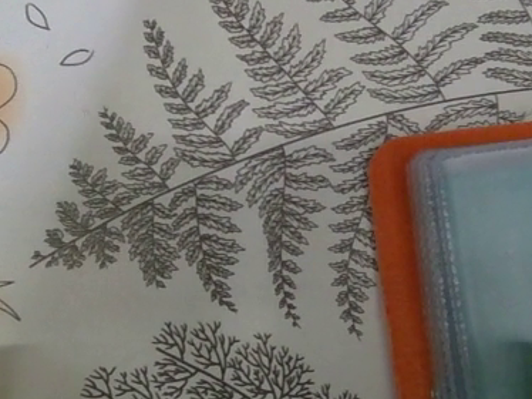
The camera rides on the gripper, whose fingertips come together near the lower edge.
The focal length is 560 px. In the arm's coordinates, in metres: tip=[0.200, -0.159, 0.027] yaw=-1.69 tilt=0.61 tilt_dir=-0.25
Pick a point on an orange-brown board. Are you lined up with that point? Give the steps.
Orange-brown board: at (397, 260)
Spot straight below the gripper: (252, 370)
Error right in the picture ≈ 0.028 m
Error up in the picture ≈ 0.020 m
Picture right, in the arm's axes = (cos(yaw), sin(yaw)) = (cos(-1.69), sin(-1.69)) = (-0.119, -0.993)
Picture up, in the arm's axes = (-sin(yaw), cos(yaw)) = (0.993, -0.119)
Move = error right × picture right + error up × picture up = 0.028 × (-0.119, -0.993) + 0.020 × (0.993, -0.119) = (0.017, -0.030) m
Goal = tip + move = (0.200, -0.159) + (0.017, -0.030) = (0.217, -0.189) m
Length of the move = √(0.017² + (-0.030)²) = 0.034 m
Lined up (within 0.02 m)? 0.034 ≥ 0.02, so no
